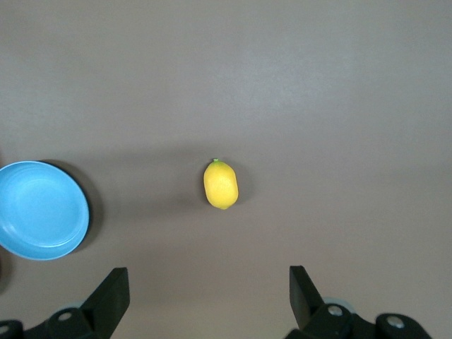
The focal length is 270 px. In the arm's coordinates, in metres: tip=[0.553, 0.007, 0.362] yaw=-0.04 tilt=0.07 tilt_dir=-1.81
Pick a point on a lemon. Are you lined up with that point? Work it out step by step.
Lemon: at (221, 184)
Going straight down, the gripper lands at: (222, 170)
Offset right in the picture ≈ -0.001 m
Offset up in the picture ≈ -0.023 m
Picture right, in the arm's axes = (cos(yaw), sin(yaw)) = (cos(-0.04), sin(-0.04)) = (0.999, -0.040)
Picture up, in the arm's axes = (-sin(yaw), cos(yaw)) = (0.040, 0.999)
Move = offset right × picture right + offset up × picture up = -0.001 × (0.999, -0.040) + (-0.023) × (0.040, 0.999) = (-0.002, -0.023) m
Target = tip + move = (0.553, 0.007) + (-0.002, -0.023) = (0.551, -0.016) m
Distance to move = √((-0.002)² + (-0.023)²) = 0.023 m
Lined up (within 0.02 m)? 0.023 ≥ 0.02, so no
